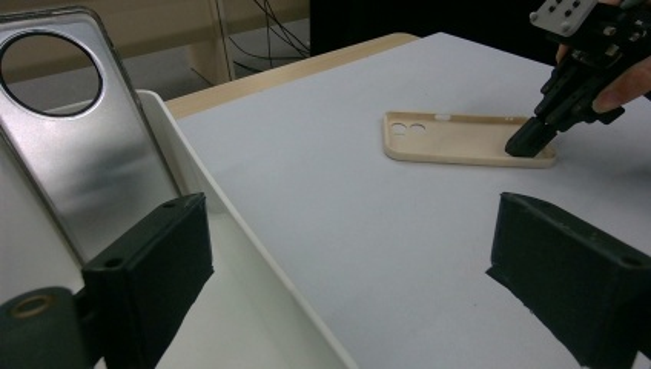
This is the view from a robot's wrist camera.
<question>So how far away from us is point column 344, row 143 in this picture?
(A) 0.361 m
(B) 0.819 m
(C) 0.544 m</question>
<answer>(A)</answer>
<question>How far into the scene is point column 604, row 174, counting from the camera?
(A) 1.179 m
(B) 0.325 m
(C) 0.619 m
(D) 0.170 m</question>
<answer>(B)</answer>
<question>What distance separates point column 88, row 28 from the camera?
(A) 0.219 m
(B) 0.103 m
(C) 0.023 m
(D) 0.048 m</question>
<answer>(A)</answer>
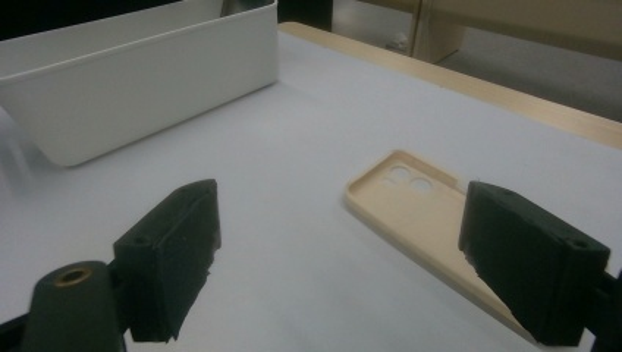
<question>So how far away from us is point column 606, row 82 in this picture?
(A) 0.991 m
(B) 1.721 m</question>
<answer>(B)</answer>
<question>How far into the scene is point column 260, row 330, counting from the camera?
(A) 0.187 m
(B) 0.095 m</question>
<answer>(A)</answer>
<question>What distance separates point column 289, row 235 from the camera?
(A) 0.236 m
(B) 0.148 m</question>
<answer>(A)</answer>
